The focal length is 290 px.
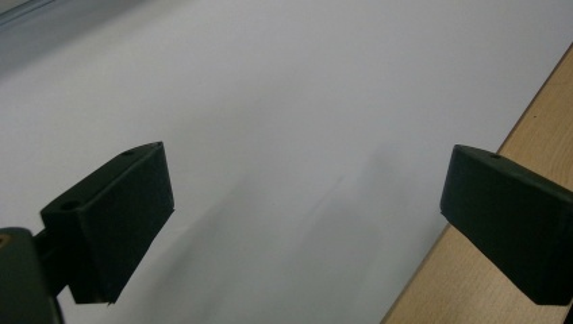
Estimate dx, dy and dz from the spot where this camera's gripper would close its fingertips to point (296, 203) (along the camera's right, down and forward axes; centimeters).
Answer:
(-0.6, 1.6, 1.5)

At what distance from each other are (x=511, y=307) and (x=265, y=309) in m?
0.094

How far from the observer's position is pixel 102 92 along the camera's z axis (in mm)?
151

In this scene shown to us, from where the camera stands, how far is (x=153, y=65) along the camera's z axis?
16.0 centimetres

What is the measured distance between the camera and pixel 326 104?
0.152m

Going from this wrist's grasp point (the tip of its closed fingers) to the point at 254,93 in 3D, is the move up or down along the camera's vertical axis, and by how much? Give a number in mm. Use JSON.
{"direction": "up", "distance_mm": 38}

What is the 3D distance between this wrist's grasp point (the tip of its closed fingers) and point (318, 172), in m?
0.023

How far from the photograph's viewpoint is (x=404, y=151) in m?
0.141

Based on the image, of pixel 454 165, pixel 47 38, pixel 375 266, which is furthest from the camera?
pixel 47 38

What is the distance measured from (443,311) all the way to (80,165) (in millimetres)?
164

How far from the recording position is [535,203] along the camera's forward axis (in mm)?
66

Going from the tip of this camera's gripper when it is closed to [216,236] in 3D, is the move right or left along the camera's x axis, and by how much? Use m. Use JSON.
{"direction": "left", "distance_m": 0.038}

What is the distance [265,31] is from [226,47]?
0.026 m

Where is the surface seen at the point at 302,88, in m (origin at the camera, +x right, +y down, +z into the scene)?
(0.008, -0.039, 0.156)

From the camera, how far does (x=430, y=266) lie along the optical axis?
0.117 meters

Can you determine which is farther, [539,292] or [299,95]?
[299,95]

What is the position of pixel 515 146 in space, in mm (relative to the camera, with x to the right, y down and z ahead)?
(115, -8, 146)

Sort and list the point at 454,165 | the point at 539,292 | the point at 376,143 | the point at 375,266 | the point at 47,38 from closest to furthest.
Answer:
the point at 539,292, the point at 454,165, the point at 375,266, the point at 376,143, the point at 47,38

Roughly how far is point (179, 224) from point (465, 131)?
144mm

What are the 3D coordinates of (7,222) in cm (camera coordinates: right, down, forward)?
(-11.4, 2.4, 11.9)

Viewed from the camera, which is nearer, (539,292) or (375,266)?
(539,292)

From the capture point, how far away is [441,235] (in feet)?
0.405

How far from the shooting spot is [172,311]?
10.6cm

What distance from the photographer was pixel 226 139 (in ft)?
0.460

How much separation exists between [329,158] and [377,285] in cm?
5.7

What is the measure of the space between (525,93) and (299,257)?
154 mm

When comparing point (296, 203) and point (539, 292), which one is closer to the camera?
point (539, 292)
